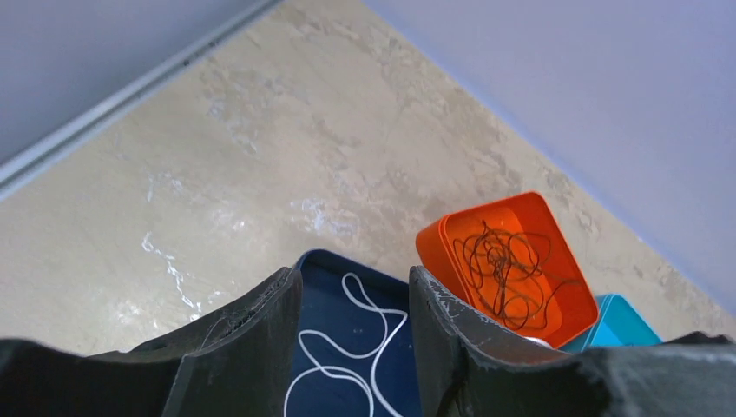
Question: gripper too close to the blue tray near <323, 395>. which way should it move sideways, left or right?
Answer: right

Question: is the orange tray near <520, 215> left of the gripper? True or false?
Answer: False

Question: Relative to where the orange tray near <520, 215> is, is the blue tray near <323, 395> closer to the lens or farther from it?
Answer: closer

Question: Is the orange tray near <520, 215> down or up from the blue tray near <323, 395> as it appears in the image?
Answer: up

